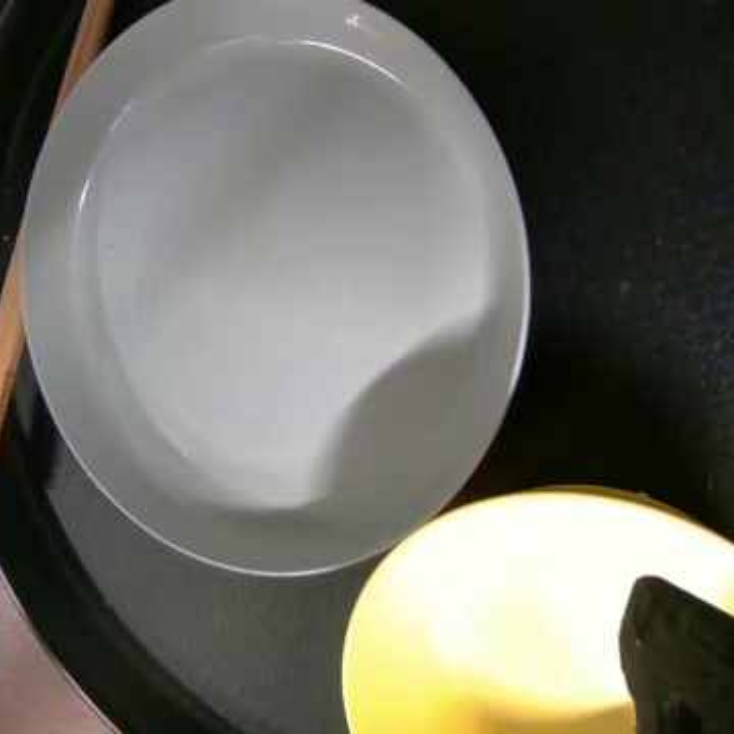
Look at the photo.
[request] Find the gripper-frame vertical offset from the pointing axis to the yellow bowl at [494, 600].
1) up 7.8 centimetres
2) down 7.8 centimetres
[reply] 2
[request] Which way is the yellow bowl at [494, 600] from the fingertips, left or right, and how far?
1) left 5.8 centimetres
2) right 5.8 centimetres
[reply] 2
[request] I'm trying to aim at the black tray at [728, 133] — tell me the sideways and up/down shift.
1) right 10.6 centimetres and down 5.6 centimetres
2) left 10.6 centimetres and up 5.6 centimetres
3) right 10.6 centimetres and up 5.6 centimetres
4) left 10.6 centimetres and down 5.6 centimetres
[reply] 3
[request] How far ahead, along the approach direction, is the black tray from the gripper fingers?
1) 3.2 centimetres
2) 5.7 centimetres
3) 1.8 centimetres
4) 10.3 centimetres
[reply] 4
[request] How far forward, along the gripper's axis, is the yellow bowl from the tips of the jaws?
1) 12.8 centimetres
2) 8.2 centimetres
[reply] 2
